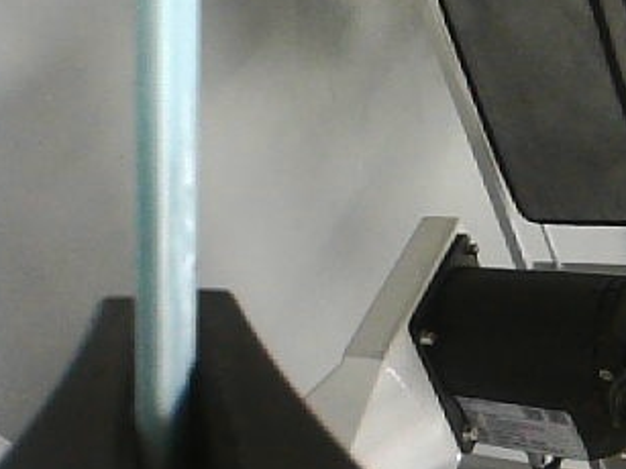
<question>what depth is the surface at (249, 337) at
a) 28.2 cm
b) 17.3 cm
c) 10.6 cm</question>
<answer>c</answer>
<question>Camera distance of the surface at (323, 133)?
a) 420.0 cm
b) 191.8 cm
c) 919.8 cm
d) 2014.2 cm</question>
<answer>b</answer>
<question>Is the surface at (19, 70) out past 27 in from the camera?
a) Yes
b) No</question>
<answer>a</answer>
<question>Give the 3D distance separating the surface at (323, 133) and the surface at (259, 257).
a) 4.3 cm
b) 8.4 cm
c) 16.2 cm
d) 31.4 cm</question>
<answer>d</answer>
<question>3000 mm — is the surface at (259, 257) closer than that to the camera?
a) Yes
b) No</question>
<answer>a</answer>
